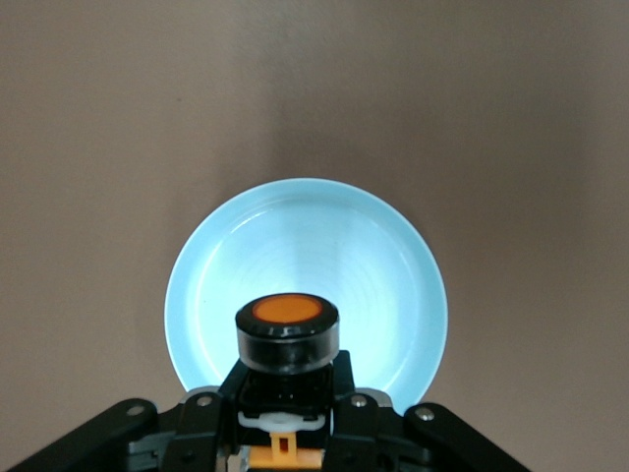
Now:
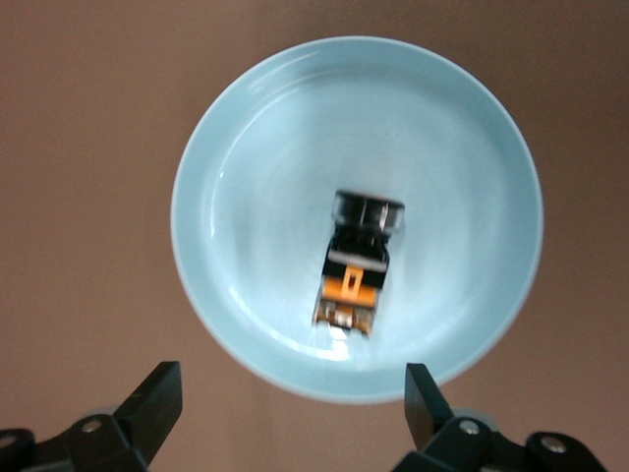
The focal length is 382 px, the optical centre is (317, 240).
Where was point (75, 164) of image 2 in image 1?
[78, 261]
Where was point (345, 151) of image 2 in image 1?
[303, 255]
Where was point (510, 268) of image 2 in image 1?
[429, 343]
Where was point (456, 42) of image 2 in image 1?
[383, 177]
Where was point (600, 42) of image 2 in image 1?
[479, 182]
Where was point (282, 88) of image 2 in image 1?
[254, 210]
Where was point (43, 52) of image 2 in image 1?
[59, 173]
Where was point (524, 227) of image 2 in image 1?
[436, 312]
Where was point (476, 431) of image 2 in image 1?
on the gripper
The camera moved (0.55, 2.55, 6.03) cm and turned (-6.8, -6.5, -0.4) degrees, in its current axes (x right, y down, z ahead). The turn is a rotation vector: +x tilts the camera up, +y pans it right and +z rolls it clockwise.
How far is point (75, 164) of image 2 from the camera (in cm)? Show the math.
Same point in image 1: (78, 261)
Lens distortion: small
Corrected for the turn = (78, 261) rotated by (6.8, 6.5, 0.4) degrees = (134, 214)
Parallax in x = 134 - 75 = 59 px
Pixels from centre = 134 - 317 = -183 px
Depth = (focal length · move right - pixels from centre · move ahead) / parallax = (382 · 0.55 - (-183) · 6.03) / 59 = (210.1 - (-1103.49)) / 59 = 1313.59 / 59 = 22.3 cm
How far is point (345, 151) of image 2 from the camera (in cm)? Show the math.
Same point in image 1: (303, 255)
Lens distortion: small
Corrected for the turn = (303, 255) rotated by (6.8, 6.5, 0.4) degrees = (347, 210)
Parallax in y = 210 - 151 = 59 px
Pixels from centre = 210 - 240 = -30 px
Depth = (focal length · move down - pixels from centre · move ahead) / parallax = (382 · 2.55 - (-30) · 6.03) / 59 = (974.1 - (-180.9)) / 59 = 1155 / 59 = 19.6 cm
